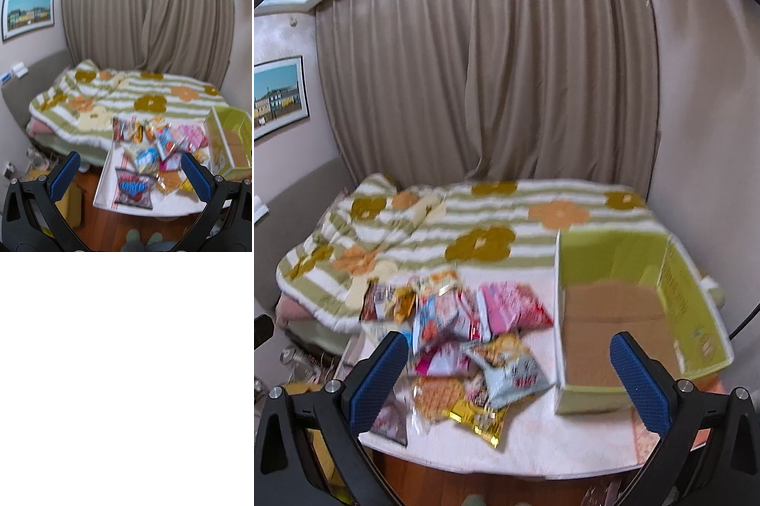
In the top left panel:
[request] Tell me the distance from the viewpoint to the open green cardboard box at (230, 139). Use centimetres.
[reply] 42.1 cm
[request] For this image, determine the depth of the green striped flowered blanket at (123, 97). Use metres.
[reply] 1.026 m
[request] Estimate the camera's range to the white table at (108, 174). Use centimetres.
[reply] 36.8 cm
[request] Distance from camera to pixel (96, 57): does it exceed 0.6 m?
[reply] yes
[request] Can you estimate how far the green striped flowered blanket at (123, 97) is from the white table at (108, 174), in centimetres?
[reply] 77.8 cm
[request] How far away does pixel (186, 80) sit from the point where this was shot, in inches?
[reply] 48.6 in
